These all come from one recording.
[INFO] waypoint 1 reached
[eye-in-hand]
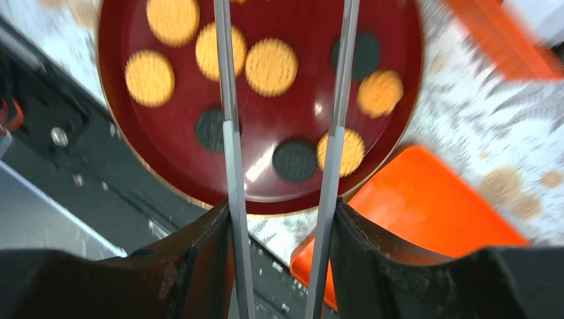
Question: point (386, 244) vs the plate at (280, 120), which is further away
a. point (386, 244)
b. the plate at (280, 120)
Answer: b.

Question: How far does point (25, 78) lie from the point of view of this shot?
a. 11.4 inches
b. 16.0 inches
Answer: a.

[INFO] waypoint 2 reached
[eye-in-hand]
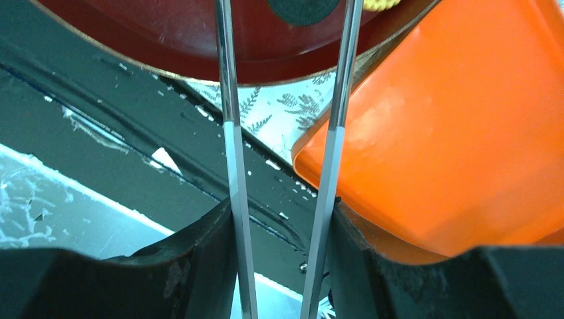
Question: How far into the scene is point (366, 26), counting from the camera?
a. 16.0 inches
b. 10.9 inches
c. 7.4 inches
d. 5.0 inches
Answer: c.

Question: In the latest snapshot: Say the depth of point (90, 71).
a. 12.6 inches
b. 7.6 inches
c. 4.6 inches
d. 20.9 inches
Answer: b.

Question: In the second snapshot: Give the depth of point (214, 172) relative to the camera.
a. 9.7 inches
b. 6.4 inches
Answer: a.

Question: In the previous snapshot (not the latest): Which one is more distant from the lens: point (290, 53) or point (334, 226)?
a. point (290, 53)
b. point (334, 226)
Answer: a.

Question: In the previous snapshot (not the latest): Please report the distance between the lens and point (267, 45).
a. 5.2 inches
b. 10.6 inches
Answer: b.

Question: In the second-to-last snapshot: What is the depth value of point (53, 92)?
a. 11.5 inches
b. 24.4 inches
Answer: a.

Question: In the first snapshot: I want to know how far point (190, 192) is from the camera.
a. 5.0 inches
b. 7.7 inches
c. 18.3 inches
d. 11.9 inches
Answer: d.

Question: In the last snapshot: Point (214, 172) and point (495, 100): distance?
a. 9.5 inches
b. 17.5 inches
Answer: a.

